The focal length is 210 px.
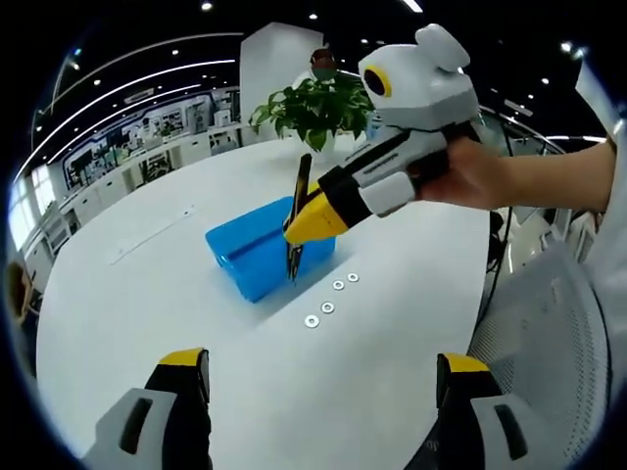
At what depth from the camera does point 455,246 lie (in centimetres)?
35.0

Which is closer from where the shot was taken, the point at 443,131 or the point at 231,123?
the point at 443,131

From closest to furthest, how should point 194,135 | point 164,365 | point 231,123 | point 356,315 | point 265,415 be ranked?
point 164,365
point 265,415
point 356,315
point 194,135
point 231,123

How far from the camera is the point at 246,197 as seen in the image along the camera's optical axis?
0.467 m

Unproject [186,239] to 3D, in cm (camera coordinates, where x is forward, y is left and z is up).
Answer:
(34.1, 27.1, 2.3)

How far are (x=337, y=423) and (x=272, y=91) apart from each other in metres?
2.896

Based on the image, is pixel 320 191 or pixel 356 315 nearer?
pixel 320 191

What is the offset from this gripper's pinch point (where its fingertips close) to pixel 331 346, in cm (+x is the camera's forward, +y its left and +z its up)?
(9.3, -0.5, -4.6)

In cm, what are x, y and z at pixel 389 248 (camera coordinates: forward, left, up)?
(33.8, -11.1, 0.5)

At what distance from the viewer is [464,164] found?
0.112 metres

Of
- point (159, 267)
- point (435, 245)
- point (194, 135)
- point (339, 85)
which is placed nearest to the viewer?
point (159, 267)

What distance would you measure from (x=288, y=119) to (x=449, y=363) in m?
0.648

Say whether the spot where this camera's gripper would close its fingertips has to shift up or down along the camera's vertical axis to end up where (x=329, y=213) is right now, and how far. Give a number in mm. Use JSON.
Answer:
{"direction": "up", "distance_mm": 83}

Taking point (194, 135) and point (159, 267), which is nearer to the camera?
point (159, 267)

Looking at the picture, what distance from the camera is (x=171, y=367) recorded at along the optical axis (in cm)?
6.6

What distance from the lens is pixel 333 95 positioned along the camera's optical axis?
0.482 m

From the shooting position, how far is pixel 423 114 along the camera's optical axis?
94mm

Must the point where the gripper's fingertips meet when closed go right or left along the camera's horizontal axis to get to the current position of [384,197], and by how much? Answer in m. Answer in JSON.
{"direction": "right", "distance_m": 0.033}

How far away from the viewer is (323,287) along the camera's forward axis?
27.2 cm

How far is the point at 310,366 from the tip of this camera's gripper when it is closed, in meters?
0.098

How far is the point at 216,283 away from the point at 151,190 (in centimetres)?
65.0

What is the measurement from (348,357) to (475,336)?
197 millimetres

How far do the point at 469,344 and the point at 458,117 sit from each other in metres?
0.259

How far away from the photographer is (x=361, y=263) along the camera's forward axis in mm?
307

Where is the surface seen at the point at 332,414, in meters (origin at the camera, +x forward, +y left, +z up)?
(0.151, -0.008, -0.155)

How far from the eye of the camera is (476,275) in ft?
0.951

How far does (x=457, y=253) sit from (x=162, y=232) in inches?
24.43
